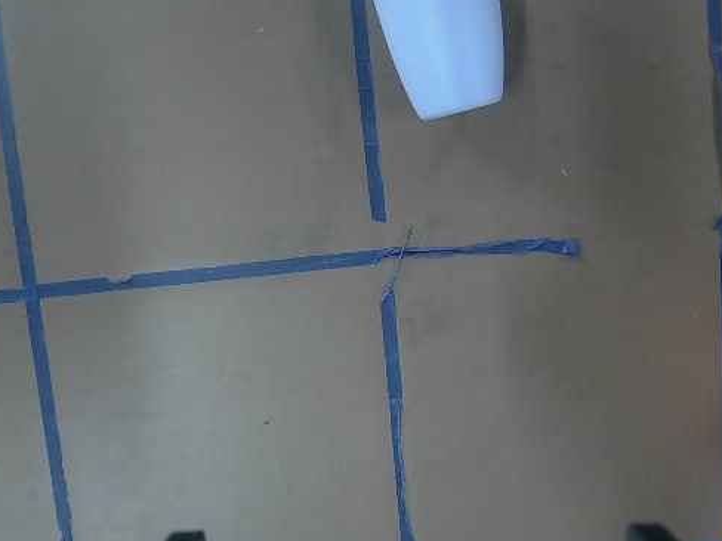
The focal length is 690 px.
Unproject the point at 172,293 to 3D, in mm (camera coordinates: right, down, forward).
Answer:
(-130, 16, 474)

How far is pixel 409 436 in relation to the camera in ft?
1.580

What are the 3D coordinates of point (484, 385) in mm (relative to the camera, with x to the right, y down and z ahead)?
(87, 81, 480)

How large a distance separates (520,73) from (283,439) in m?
0.300

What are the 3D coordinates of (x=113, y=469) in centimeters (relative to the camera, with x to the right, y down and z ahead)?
(-17.6, 14.1, 48.1)

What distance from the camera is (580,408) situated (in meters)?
0.481

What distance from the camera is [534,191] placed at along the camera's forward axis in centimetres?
47.2

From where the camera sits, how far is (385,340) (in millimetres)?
477

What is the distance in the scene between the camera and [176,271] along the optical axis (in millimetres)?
473

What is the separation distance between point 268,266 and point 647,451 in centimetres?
29.8

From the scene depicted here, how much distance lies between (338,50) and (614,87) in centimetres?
18.8

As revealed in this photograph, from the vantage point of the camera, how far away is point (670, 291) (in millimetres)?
477

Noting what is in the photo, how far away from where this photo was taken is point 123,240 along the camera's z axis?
471 mm

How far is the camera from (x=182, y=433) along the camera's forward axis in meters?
0.480

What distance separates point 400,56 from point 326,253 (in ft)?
0.451

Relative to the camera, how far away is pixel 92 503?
483mm

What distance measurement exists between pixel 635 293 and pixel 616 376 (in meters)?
0.060

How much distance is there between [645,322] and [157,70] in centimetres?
37.5
